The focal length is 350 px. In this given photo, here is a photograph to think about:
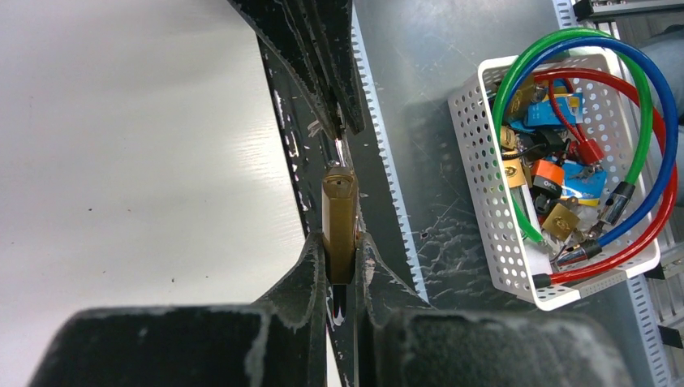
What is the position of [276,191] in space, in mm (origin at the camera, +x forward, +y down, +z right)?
(408, -2, -76)

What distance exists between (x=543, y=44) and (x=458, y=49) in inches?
4.61

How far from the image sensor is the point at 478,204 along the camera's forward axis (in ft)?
1.498

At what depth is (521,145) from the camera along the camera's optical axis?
0.475 m

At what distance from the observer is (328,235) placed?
0.371 feet

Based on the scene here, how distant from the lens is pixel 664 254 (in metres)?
0.533

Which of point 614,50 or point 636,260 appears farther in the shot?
point 636,260

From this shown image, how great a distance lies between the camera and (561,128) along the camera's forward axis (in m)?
0.493

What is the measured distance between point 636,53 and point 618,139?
110 mm

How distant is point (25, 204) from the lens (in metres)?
0.344

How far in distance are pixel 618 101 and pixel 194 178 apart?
0.541m

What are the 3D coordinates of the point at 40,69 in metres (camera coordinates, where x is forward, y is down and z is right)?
(0.358, -0.126, -0.307)

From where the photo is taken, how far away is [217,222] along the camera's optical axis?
38.8cm

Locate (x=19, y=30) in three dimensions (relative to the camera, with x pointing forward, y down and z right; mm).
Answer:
(357, -164, -326)

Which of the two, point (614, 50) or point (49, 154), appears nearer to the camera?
point (49, 154)

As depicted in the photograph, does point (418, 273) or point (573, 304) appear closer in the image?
point (418, 273)

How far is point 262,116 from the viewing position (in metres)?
0.412

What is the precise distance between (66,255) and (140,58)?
21.9cm

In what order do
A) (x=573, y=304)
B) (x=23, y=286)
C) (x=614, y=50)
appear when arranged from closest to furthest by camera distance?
1. (x=23, y=286)
2. (x=614, y=50)
3. (x=573, y=304)

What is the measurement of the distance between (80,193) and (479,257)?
470 millimetres

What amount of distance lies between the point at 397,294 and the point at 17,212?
0.419m

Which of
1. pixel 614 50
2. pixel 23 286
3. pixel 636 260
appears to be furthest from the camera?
pixel 636 260

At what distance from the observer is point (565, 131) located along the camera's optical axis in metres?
0.503
